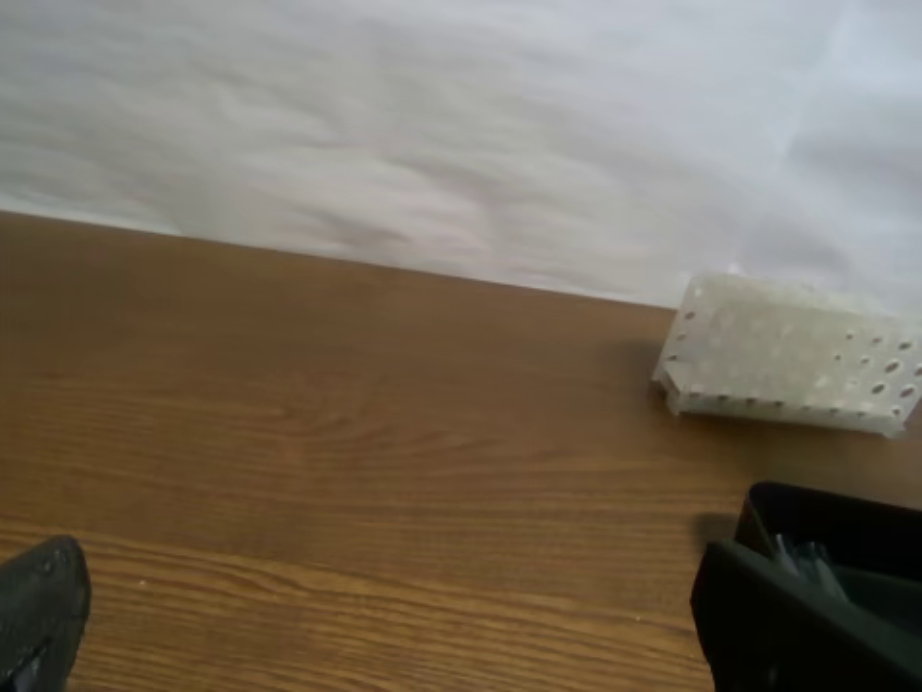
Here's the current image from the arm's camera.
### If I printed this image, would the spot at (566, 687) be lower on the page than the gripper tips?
Yes

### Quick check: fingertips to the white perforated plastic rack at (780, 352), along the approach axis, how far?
32.8 centimetres

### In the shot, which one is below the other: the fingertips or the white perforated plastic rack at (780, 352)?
The fingertips

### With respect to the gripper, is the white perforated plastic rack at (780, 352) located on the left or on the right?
Right

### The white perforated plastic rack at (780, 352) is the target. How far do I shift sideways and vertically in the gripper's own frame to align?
27.0 centimetres right, 12.3 centimetres down

